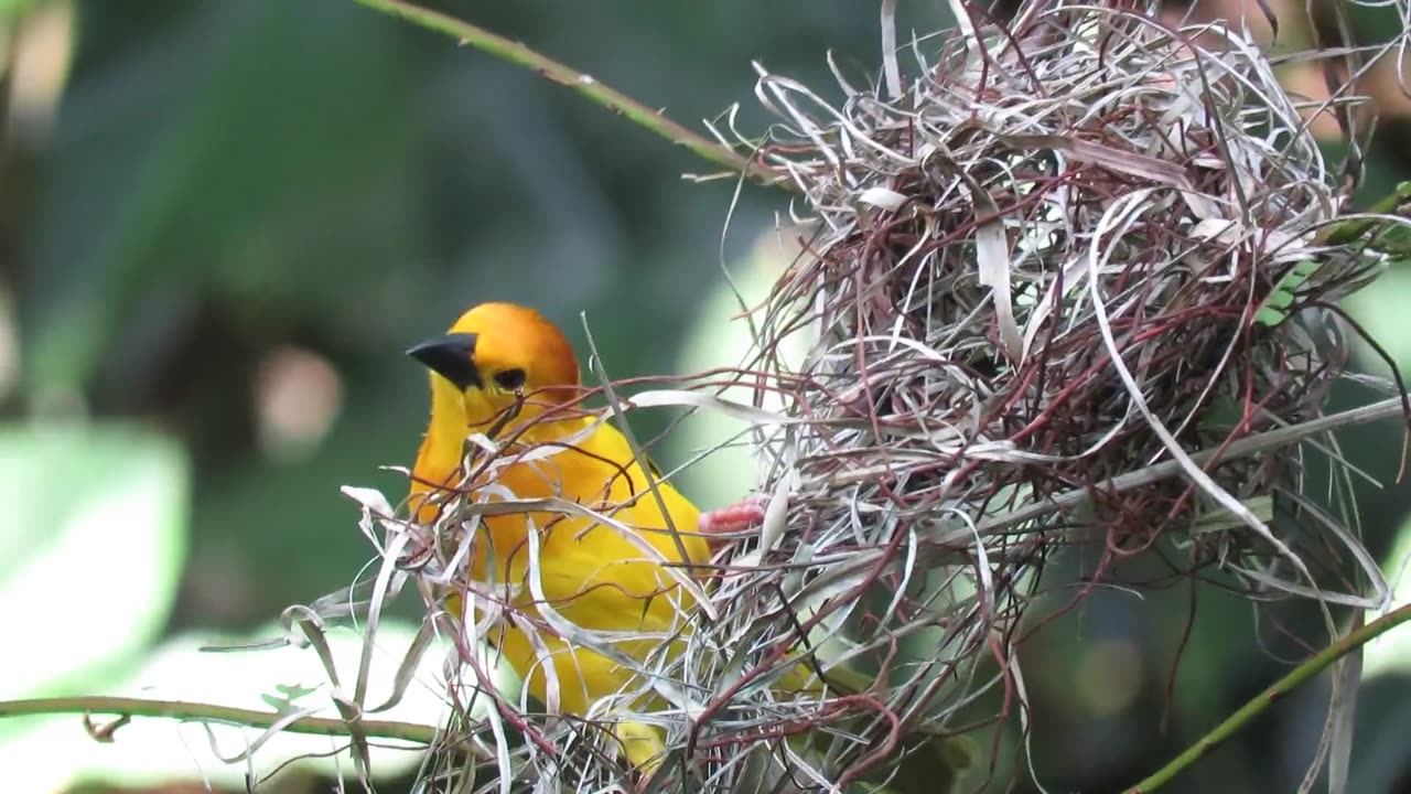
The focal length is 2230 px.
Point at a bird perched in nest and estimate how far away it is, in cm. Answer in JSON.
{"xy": [573, 548], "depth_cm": 45.9}
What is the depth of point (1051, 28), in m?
0.394
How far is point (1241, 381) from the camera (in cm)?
35.7
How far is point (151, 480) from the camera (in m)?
0.561
